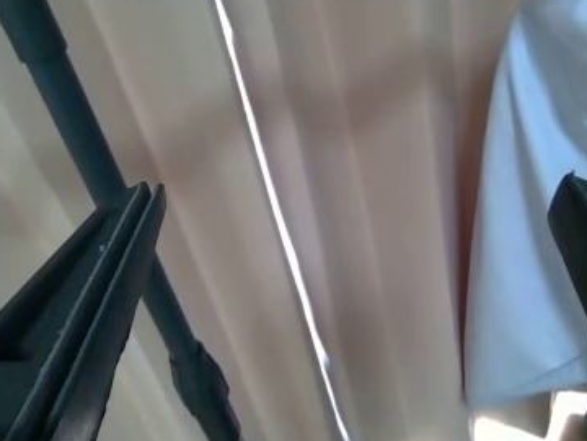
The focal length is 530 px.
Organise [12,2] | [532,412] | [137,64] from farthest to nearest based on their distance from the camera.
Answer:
[532,412]
[137,64]
[12,2]

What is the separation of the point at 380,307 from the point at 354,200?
0.183 meters

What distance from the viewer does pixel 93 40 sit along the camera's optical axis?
0.453 metres

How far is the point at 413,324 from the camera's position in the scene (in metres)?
0.733

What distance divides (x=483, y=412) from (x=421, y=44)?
623mm

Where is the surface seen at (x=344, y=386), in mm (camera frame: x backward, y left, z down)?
(-777, -76, 242)

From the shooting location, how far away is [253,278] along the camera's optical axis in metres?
0.626

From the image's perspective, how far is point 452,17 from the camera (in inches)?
19.68

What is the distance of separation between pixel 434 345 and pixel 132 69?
0.556 meters

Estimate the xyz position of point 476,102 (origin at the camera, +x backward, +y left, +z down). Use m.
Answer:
(-0.558, -0.195, -0.126)

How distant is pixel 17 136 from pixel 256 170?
219 millimetres

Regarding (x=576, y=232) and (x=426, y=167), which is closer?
(x=576, y=232)

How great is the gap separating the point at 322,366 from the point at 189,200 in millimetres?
324

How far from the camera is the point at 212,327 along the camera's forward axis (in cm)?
66.9

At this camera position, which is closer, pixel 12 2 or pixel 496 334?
pixel 12 2

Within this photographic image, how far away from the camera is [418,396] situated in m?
0.836

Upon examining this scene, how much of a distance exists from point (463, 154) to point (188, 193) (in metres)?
0.305

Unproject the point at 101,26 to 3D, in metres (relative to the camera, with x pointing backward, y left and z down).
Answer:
(-0.448, 0.158, -0.161)

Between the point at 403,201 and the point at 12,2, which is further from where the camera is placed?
the point at 403,201

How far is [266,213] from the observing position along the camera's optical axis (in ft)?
1.890

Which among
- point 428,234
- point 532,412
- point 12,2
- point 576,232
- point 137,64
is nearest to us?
point 576,232

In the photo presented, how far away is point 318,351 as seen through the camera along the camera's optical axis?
720 mm

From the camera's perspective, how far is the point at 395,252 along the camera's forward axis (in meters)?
0.652
